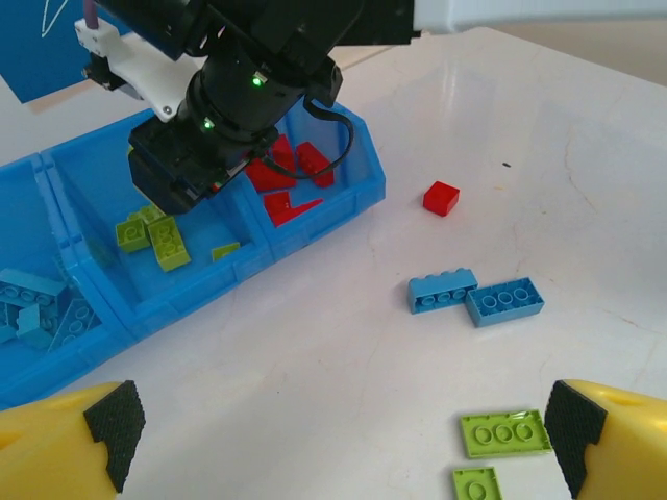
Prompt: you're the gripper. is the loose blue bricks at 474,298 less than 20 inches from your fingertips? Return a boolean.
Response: true

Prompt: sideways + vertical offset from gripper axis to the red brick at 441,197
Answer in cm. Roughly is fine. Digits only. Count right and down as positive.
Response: +12, +8

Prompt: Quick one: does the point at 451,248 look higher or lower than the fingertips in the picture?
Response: higher

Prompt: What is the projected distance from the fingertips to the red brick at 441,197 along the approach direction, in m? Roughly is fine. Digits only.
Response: 0.39

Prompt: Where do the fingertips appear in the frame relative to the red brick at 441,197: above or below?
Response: below

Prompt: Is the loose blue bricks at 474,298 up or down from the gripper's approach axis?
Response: down

